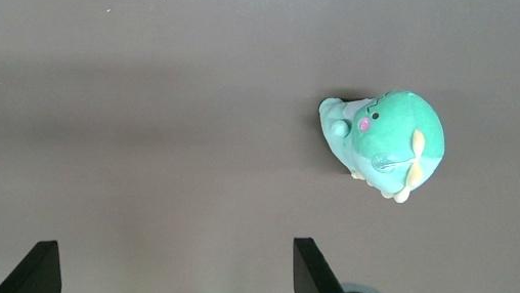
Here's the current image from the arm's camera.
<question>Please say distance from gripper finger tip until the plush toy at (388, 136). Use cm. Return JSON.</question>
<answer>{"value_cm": 36.1}</answer>
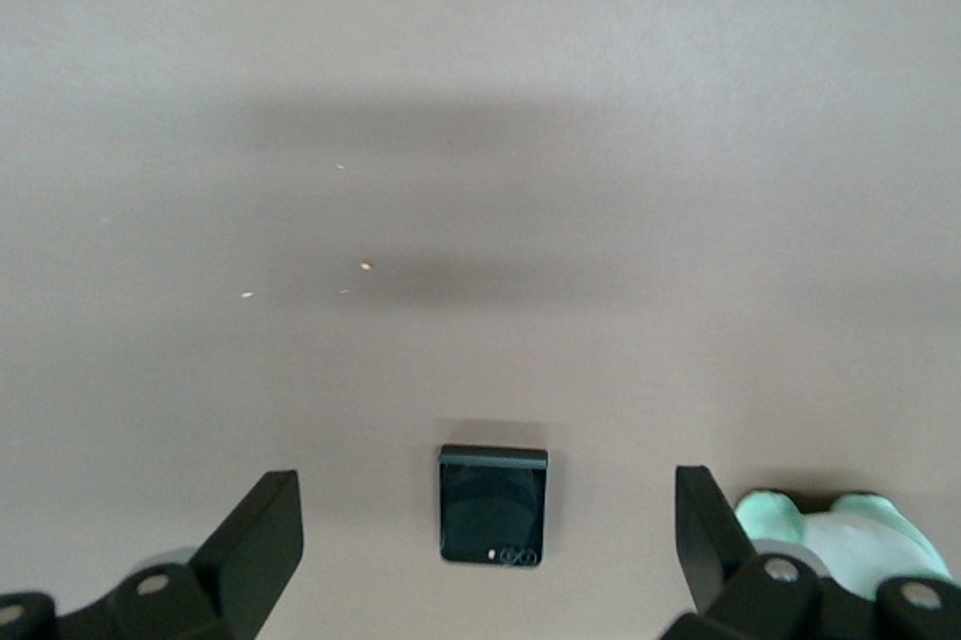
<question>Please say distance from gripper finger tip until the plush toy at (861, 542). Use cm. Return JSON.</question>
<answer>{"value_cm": 29.7}</answer>
